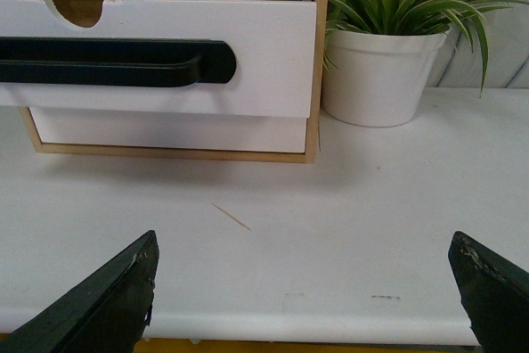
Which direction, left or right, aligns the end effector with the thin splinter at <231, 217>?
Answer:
left
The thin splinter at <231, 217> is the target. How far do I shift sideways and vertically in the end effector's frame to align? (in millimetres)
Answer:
44mm left, then 155mm down
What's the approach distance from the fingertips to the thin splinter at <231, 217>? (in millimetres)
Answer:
199mm
